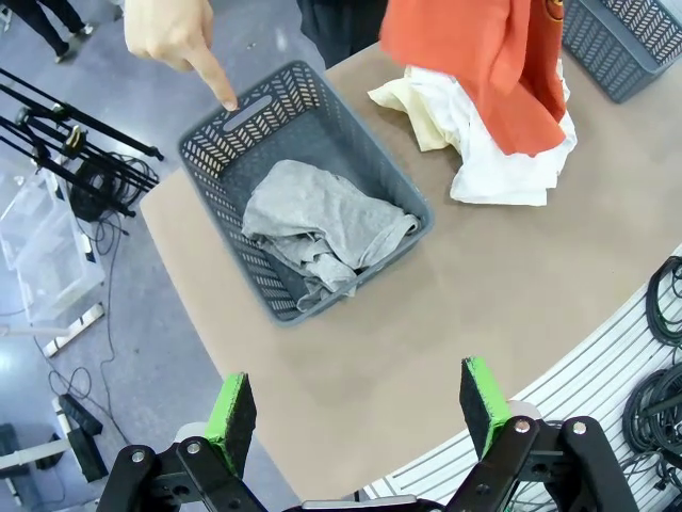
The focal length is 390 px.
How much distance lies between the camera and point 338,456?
0.514m

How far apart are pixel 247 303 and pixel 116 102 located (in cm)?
185.9

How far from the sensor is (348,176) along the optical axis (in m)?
0.570

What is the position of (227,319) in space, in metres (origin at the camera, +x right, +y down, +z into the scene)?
(-0.170, 0.096, 0.568)

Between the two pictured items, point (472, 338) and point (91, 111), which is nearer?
point (472, 338)

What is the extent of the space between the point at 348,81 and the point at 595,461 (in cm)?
63.4

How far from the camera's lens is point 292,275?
0.561 meters

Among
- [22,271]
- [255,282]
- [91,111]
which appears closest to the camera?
[255,282]

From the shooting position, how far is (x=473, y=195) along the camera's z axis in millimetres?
504

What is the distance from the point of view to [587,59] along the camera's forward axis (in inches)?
20.45

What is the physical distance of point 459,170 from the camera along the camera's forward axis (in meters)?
0.507

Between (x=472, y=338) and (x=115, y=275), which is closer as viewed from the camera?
(x=472, y=338)

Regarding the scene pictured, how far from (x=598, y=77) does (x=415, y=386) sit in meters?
0.617

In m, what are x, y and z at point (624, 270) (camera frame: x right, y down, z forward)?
(0.452, 0.021, 0.490)

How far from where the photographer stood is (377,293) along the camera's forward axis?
0.543 meters

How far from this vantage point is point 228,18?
1.735m

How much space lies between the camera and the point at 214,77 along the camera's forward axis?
303 millimetres

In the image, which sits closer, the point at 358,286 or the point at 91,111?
the point at 358,286

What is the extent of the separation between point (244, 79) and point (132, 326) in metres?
1.243

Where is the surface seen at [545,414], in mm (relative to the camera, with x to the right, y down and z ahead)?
(380, 290, 598)

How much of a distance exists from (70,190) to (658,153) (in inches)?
91.07

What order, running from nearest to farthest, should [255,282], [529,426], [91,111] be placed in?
1. [529,426]
2. [255,282]
3. [91,111]

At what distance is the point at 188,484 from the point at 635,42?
0.942m
